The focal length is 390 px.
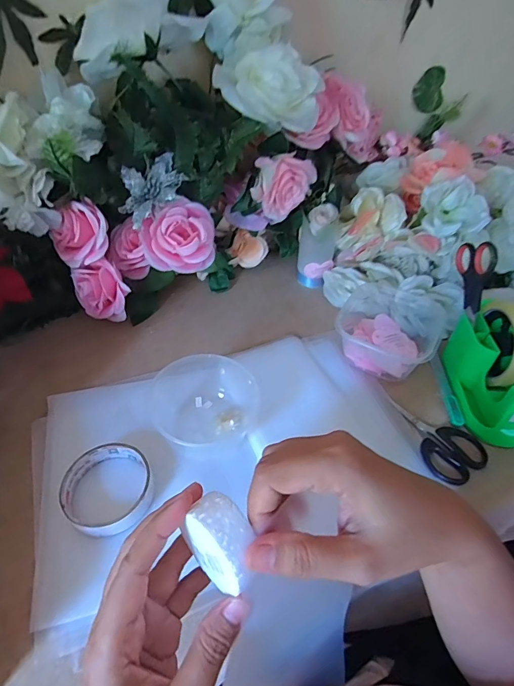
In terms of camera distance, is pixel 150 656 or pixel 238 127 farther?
pixel 238 127

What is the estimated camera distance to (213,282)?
24.23 inches

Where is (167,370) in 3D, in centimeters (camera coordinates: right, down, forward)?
(-9.8, 3.0, 43.2)

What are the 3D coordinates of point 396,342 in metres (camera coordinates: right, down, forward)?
(0.179, 0.000, 0.505)

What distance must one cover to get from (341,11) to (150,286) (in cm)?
43.5

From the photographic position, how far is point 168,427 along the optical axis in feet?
1.425

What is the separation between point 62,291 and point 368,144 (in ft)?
1.517

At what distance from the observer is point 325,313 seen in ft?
1.903

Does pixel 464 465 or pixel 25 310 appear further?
pixel 25 310

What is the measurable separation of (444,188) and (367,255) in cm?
12.5

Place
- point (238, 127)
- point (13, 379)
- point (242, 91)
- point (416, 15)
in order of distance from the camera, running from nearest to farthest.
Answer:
point (242, 91) → point (238, 127) → point (13, 379) → point (416, 15)

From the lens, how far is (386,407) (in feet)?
1.510

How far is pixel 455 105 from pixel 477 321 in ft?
1.295

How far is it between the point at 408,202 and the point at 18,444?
0.597 meters

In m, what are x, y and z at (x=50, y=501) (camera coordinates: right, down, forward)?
(-0.196, 0.150, 0.373)

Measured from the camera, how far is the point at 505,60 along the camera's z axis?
623mm

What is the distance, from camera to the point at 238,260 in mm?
616

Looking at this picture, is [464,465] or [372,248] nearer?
[464,465]

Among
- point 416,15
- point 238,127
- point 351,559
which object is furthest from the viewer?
point 416,15

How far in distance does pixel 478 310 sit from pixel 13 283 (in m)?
0.550

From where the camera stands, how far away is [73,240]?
467mm

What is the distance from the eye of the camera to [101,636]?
0.606 ft

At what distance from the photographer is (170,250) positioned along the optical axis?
47.1cm
